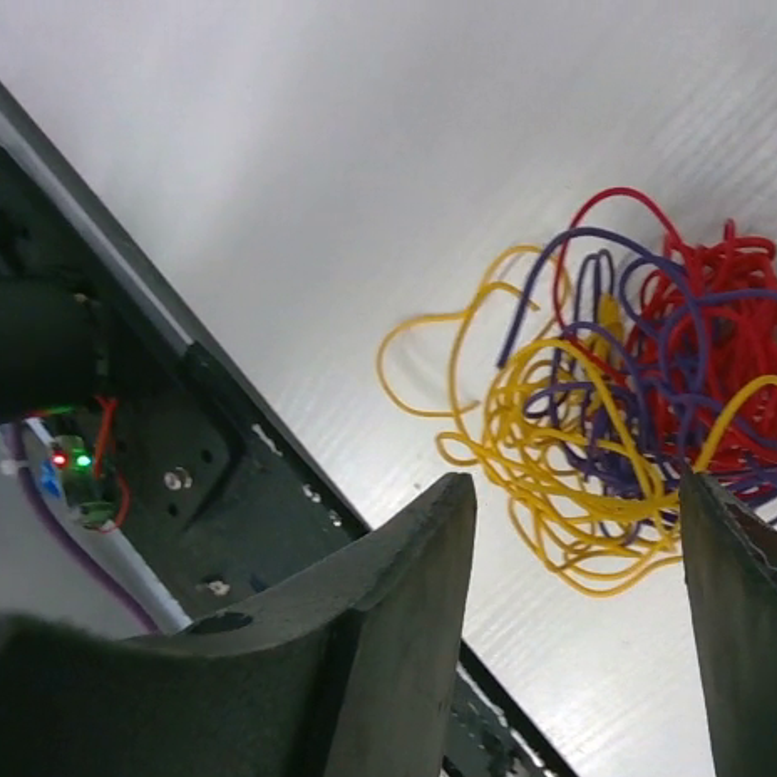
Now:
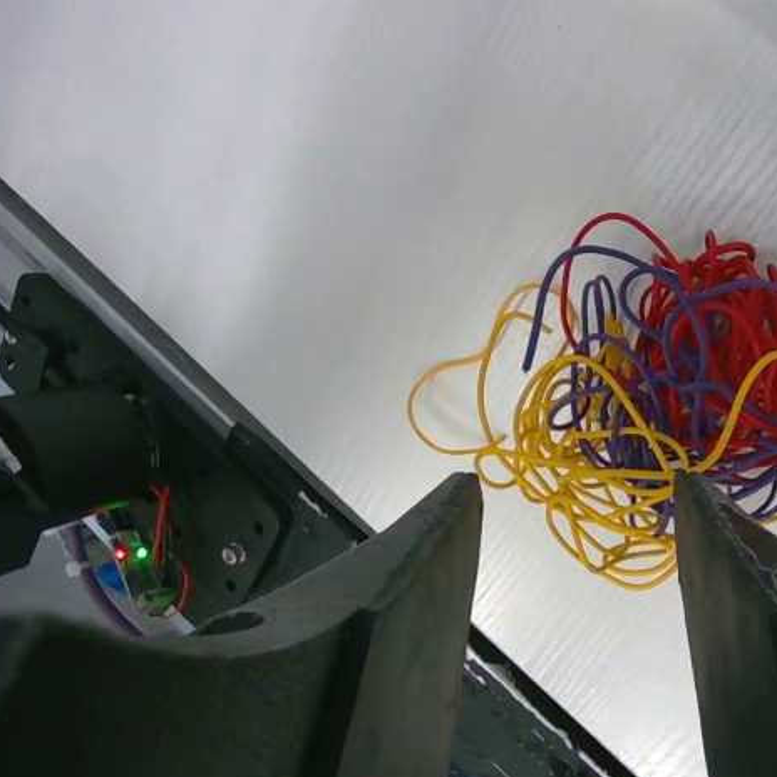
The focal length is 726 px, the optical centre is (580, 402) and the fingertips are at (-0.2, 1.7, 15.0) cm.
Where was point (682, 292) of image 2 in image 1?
[688, 291]
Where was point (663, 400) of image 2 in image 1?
[650, 401]
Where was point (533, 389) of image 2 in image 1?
[511, 368]
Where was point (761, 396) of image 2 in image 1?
[759, 412]
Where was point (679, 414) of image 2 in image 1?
[666, 416]
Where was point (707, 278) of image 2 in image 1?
[720, 270]
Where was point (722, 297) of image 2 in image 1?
[731, 303]
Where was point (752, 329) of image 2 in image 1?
[760, 340]
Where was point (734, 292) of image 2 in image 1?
[745, 300]
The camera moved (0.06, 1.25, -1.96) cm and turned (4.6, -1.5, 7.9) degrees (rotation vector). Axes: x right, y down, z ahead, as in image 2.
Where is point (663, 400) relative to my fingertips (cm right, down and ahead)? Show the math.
Same point in image 1: (650, 401)
Lens distortion: small
With the camera's turn undone = (650, 401) rotated by (-4.6, 1.5, -7.9) degrees = (673, 448)
Shift in y = 448 - 400 = 48 px
Pixels from centre = 448 - 402 = 46 px
Depth = (focal length × move down - pixels from centre × move ahead) / shift = (726 × 1.25 - 46 × (-1.96)) / 48 = (907.5 - (-90.16)) / 48 = 997.66 / 48 = 20.8 cm
Right of the camera = (x - centre x) × depth / focal length = (663 - 580) × 20.8 / 726 = 2.4 cm
Down from the camera = (y - centre y) × depth / focal length = (400 - 402) × 20.8 / 726 = -0.1 cm
From the fingertips = (right, down, depth) - fingertips = (2.4, -0.1, 20.8) - (-0.2, 1.7, 15.0) = (2.6, -1.8, 5.8) cm
Between the fingers? no
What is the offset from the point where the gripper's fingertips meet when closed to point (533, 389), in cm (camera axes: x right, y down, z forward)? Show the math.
Same point in image 1: (511, 368)
Lens distortion: small
With the camera's turn undone = (511, 368) rotated by (-4.6, 1.5, -7.9) degrees = (530, 435)
Shift in y = 435 - 389 = 46 px
Pixels from centre = 435 - 402 = 33 px
Depth = (focal length × move down - pixels from centre × move ahead) / shift = (726 × 1.25 - 33 × (-1.96)) / 46 = (907.5 - (-64.68)) / 46 = 972.18 / 46 = 21.1 cm
Right of the camera = (x - centre x) × depth / focal length = (533 - 580) × 21.1 / 726 = -1.4 cm
Down from the camera = (y - centre y) × depth / focal length = (389 - 402) × 21.1 / 726 = -0.4 cm
From the fingertips = (right, down, depth) - fingertips = (-1.4, -0.4, 21.1) - (-0.2, 1.7, 15.0) = (-1.2, -2.1, 6.1) cm
Between the fingers? no
